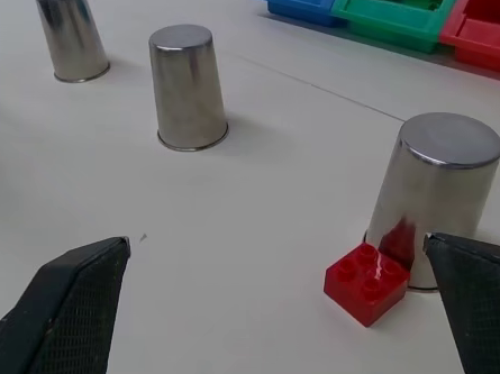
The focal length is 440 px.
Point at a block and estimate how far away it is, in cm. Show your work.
Position in the image: (365, 282)
Opposite edges: (340, 260), (393, 305)
Apparent size = √((393 - 340)² + (305 - 260)²) = 70 px
Real size ≈ 3.4 cm
Distance = focal length · real size / apparent size = 440 · 3.4 / 70 = 21.4 cm
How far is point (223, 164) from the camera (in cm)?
32.6
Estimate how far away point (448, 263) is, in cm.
9.4
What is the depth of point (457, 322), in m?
0.090
